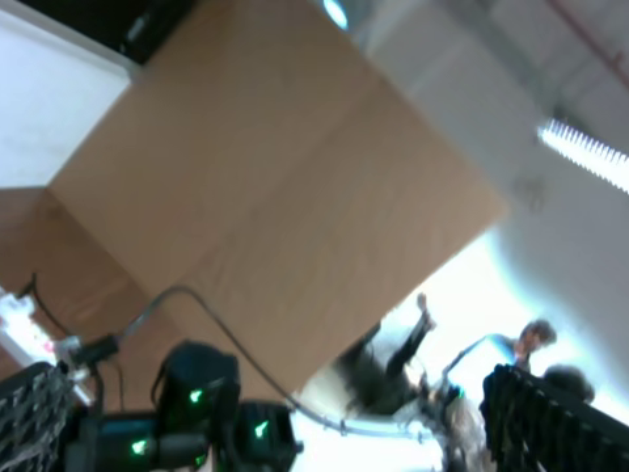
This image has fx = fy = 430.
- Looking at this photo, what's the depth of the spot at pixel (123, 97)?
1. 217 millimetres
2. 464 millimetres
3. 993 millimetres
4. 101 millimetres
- 3.
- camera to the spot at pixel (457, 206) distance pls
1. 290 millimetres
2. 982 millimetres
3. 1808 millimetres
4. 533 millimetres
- 2.
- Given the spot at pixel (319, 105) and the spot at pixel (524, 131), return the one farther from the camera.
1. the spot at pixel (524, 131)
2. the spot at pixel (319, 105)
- 1.
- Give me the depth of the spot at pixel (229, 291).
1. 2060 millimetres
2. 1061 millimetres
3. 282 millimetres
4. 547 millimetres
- 2.
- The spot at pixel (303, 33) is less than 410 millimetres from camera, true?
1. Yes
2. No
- 2.
